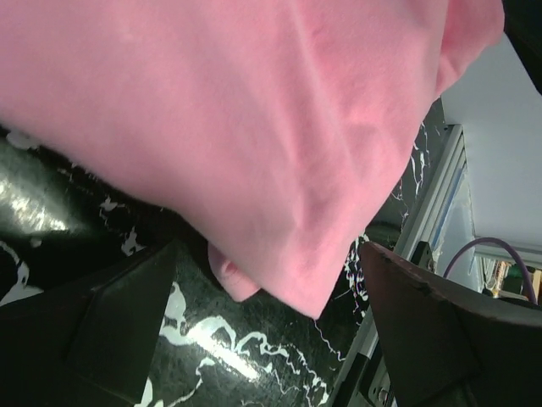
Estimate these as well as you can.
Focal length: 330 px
What's the z-distance of point [154, 231] from the camera? Report lengths in cm. Round it. Return JSON.
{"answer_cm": 15}

What's the z-distance of point [221, 13] from the camera? Report lengths in cm. Round it. Return JSON.
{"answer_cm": 13}

What's the z-distance of point [44, 209] from the camera? Report lengths in cm. Round it. Return JSON.
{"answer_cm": 12}

What's the z-distance of point [380, 388] from the camera? Report lengths in cm. Round it. Return JSON.
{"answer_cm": 35}

